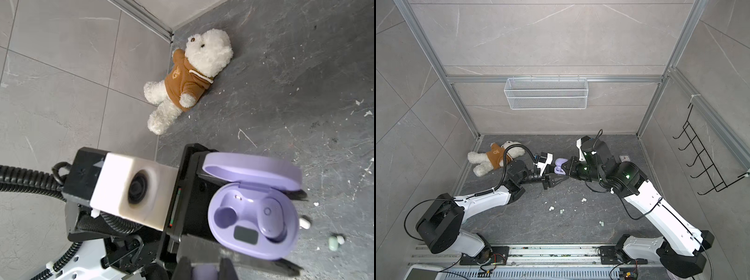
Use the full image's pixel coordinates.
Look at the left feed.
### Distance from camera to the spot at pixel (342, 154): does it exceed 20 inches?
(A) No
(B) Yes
(A) No

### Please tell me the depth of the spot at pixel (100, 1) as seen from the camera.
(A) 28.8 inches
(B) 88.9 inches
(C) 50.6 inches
(A) 28.8 inches

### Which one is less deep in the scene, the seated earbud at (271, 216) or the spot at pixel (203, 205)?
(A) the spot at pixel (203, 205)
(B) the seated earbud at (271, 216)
(B) the seated earbud at (271, 216)

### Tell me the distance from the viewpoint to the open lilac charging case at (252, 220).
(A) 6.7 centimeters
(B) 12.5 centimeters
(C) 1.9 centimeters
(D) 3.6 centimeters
(B) 12.5 centimeters

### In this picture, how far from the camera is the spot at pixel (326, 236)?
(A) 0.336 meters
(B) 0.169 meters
(A) 0.336 meters

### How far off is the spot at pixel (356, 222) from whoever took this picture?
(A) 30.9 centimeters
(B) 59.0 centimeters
(A) 30.9 centimeters

